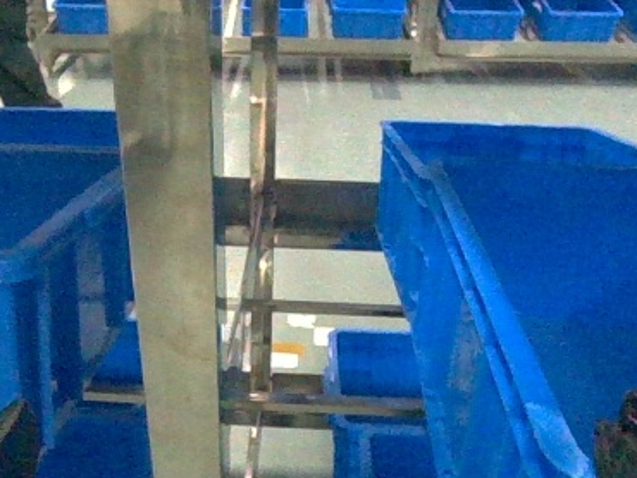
Q1. Which is closer to where the photo was taken from, the surface at 50,250 or the surface at 486,337?
A1. the surface at 486,337

Q2. Pick the nearer of the surface at 68,325 and the surface at 176,7.
A2. the surface at 176,7

Q3. Which of the surface at 510,441 or the surface at 388,164 is the shorter distance from the camera?
A3. the surface at 510,441

Q4. How far does the surface at 50,250 sit from the surface at 68,325, in inches?
A4. 3.3 in

Q5. I'd like the distance from the camera to the surface at 271,222. Give it in inches.
A5. 43.7 in

